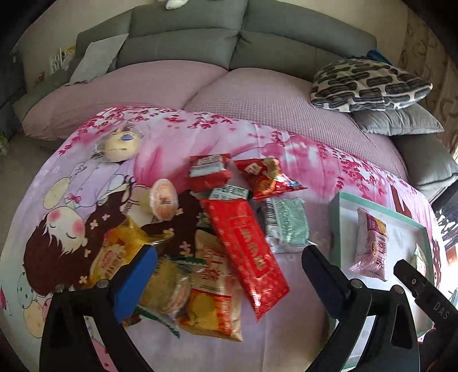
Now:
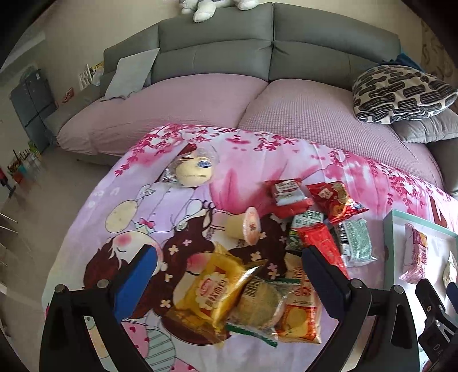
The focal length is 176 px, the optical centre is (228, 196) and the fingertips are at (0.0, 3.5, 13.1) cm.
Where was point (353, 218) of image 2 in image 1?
[287, 197]
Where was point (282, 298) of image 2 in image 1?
[182, 279]
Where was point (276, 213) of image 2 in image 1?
[192, 186]
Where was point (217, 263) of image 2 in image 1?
[120, 235]
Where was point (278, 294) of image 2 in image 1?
[178, 275]
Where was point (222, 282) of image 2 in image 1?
[120, 254]
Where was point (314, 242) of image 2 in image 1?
[222, 216]
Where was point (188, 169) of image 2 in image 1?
[112, 143]
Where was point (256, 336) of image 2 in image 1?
[162, 322]
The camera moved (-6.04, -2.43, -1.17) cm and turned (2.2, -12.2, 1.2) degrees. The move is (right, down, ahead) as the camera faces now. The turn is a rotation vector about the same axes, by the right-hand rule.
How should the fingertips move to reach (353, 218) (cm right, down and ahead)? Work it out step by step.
Match in image 1: (287, 197)
Lens distortion: too large to triangulate
Depth ≈ 19.6 cm
Right of the camera ≈ 17.2 cm
Down from the camera ≈ 3.0 cm
Offset = (right, down, depth) − fingertips = (17.2, 3.0, 19.6) − (0.0, 3.5, 13.1) = (17.2, -0.5, 6.5) cm
Is that point where the fingertips would close? no
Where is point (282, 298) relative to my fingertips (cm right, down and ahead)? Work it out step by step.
Match in image 1: (182, 279)
Lens distortion: too large to triangulate
Depth ≈ 14.2 cm
Right of the camera ≈ 5.1 cm
Down from the camera ≈ 9.6 cm
Offset = (right, down, depth) − fingertips = (5.1, 9.6, 14.2) − (0.0, 3.5, 13.1) = (5.1, 6.1, 1.1) cm
Is that point where the fingertips would close? no
